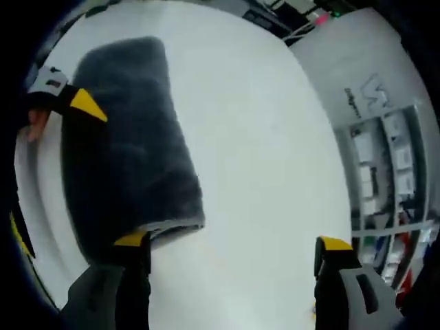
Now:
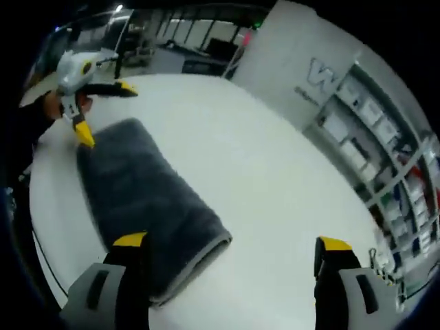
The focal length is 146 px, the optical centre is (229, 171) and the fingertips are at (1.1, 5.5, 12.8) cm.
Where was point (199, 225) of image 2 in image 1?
[173, 193]
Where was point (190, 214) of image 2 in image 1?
[170, 175]
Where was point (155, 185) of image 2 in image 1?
[144, 127]
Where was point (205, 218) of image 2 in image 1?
[184, 188]
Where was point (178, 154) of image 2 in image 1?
[191, 100]
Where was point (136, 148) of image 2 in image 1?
[142, 73]
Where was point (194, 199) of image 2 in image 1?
[181, 157]
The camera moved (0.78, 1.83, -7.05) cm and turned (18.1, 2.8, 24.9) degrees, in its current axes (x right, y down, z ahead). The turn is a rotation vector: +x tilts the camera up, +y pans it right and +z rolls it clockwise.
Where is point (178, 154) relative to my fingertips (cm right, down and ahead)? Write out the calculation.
Same point in image 1: (191, 100)
Lens distortion: too large to triangulate
Depth by eye ≈ 31.8 cm
Right of the camera ≈ -11.8 cm
Down from the camera ≈ -4.0 cm
From the fingertips = (right, down, depth) - fingertips = (-11.8, -4.0, 31.8) - (1.1, 5.5, 12.8) = (-12.9, -9.5, 19.0) cm
Between the fingers? no
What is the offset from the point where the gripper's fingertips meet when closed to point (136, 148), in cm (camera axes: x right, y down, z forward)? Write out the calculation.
Same point in image 1: (142, 73)
Lens distortion: too large to triangulate
Depth by eye ≈ 23.9 cm
Right of the camera ≈ -18.1 cm
Down from the camera ≈ -4.5 cm
From the fingertips = (right, down, depth) - fingertips = (-18.1, -4.5, 23.9) - (1.1, 5.5, 12.8) = (-19.2, -10.0, 11.1) cm
Between the fingers? no
